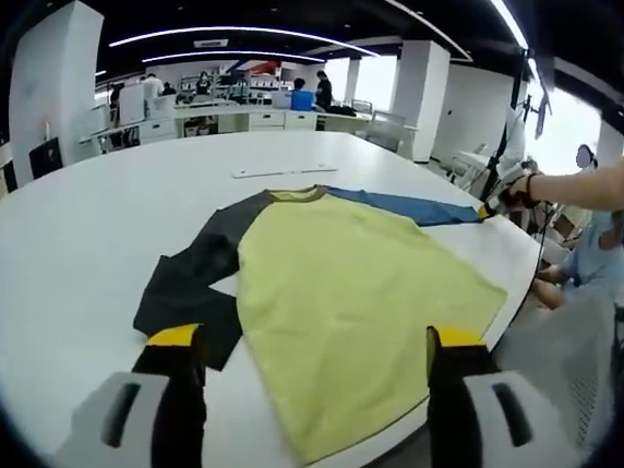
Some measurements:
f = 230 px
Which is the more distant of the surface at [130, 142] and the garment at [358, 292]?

That would be the surface at [130, 142].

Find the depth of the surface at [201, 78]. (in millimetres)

It's about 4160 millimeters away.

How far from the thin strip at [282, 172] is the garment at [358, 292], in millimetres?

They're about 405 millimeters apart.

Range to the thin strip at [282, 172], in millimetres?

Around 574 millimeters.

